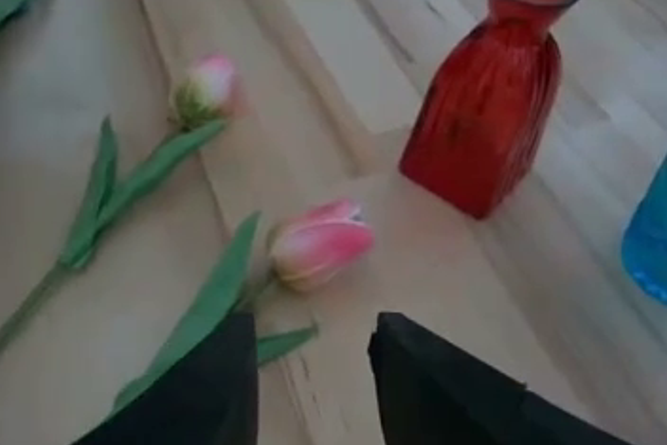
If the gripper moves left in the camera's view, relative to the red vase near (x=474, y=141) is it heading away from it or toward it?
away from it

Is it false that the red vase near (x=474, y=141) sits right of the photo's centre?
no

